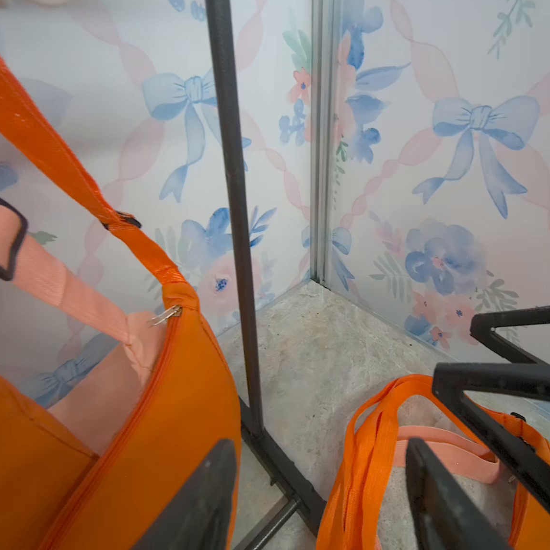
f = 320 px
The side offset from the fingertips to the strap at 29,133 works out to 16 centimeters left.
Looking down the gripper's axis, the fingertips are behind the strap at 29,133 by 13 centimeters.
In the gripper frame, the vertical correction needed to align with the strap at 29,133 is 7 centimeters up.
